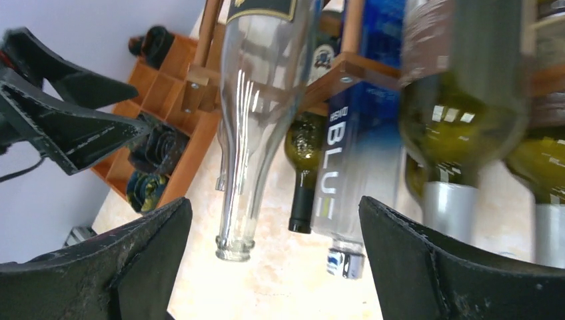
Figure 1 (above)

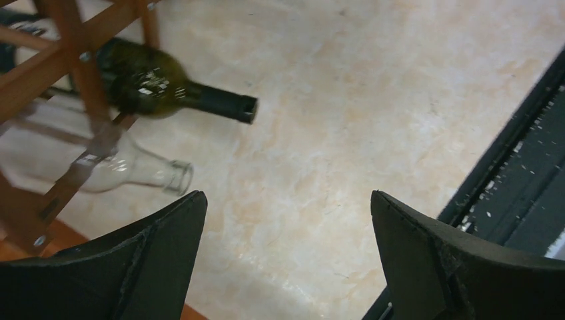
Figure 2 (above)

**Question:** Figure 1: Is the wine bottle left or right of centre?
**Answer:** right

